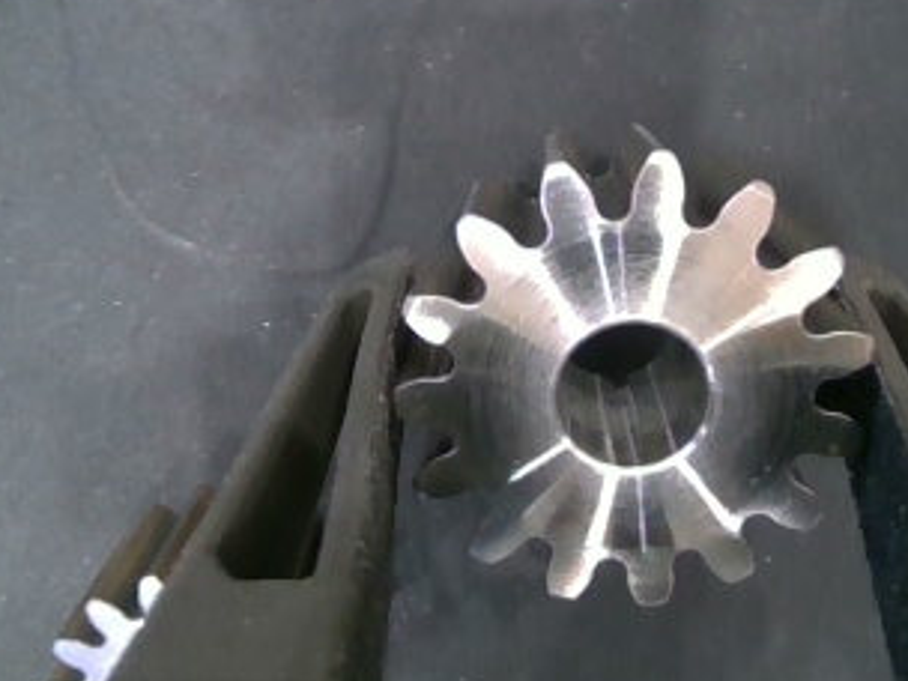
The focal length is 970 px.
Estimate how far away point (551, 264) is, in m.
0.100
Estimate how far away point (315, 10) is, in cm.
12.5
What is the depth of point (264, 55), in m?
0.127
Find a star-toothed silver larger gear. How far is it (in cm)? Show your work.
Position in the image: (631, 416)
Opposite edges: (616, 559), (657, 149)
Span in the image = sqrt((657 - 616)^2 + (559 - 149)^2) = 412 px
Physical span: about 4.3 cm
Distance from the camera = focal length * physical span / span in the image = 970 * 4.3 / 412 = 10.1 cm
